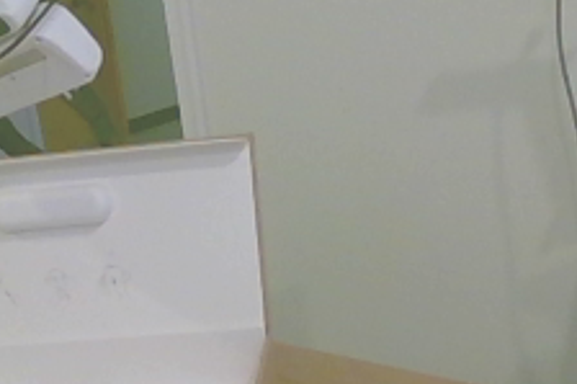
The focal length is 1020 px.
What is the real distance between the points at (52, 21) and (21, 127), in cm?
16.3
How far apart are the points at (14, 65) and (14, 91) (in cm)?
3.0
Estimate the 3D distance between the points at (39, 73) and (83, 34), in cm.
5.5
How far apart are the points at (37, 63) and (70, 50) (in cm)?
4.2
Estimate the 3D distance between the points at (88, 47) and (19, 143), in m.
0.15
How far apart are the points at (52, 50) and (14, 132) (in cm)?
14.1
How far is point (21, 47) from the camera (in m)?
0.91
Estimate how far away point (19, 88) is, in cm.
94.9
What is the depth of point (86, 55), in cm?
91.0
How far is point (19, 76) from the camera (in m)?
0.94
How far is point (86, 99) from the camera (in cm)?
95.8
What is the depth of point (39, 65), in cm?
92.2
